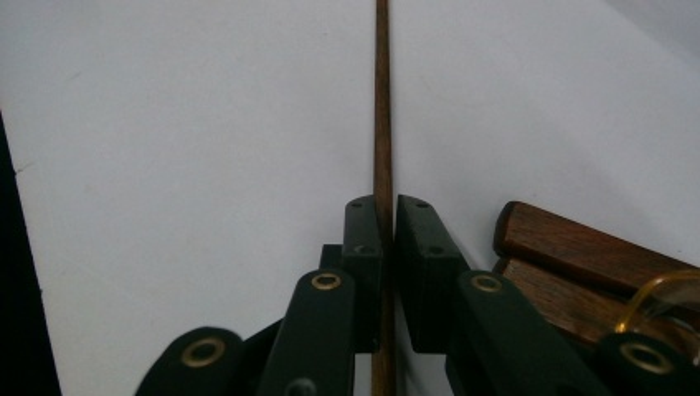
Say whether the surface at (669, 172) is located less than 30 centimeters from the camera that shot this. Reply YES or NO.
Answer: YES
So how far is the surface at (547, 195) from the surface at (337, 134)?
Answer: roughly 7.4 centimeters
How much farther from the viewer is the surface at (198, 228) than the surface at (385, 327)?
Answer: roughly 3.6 centimeters
